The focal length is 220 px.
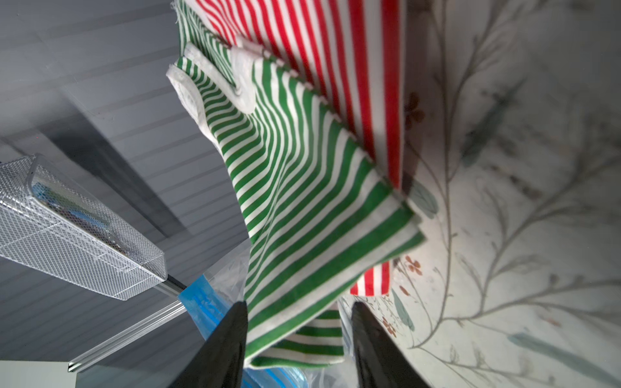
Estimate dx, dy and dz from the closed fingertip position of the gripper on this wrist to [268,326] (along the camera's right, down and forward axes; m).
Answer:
(-0.014, 0.002, -0.005)

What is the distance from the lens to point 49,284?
57.4cm

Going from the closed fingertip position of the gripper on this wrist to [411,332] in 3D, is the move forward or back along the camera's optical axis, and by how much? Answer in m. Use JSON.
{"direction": "forward", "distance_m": 0.069}

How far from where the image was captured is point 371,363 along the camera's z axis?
72mm

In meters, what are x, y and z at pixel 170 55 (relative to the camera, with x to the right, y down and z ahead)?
(-0.238, -0.229, 0.397)

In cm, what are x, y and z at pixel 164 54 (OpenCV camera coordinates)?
(-24.7, -22.9, 39.2)

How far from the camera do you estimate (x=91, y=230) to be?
1.354 ft

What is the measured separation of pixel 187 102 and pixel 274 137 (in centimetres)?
12.4

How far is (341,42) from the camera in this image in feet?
0.24

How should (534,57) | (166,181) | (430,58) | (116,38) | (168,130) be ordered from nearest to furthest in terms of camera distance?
(534,57)
(430,58)
(116,38)
(168,130)
(166,181)

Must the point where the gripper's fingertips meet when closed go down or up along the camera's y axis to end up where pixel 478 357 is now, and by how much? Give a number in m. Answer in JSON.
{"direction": "down", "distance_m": 0.029}

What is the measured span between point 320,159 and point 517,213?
0.225ft

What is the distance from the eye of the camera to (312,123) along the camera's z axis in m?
0.10

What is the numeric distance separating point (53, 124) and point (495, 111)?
58.6 centimetres

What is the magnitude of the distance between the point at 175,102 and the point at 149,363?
0.96 m

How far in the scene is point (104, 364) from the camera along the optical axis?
0.86 m

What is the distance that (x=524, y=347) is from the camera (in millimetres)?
85

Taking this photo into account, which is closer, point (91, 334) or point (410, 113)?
point (410, 113)

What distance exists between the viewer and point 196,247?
782 mm

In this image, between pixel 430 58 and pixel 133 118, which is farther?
pixel 133 118

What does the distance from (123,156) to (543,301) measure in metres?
0.62

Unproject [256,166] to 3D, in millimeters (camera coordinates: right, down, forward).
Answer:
(-33, -16, 158)

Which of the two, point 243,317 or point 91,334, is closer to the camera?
point 243,317

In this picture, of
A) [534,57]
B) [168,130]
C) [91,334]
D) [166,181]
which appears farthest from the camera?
[91,334]

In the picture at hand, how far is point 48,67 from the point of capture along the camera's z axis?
1.091 feet

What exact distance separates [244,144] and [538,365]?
18.3cm

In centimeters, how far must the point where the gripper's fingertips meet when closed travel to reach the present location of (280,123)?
9.0
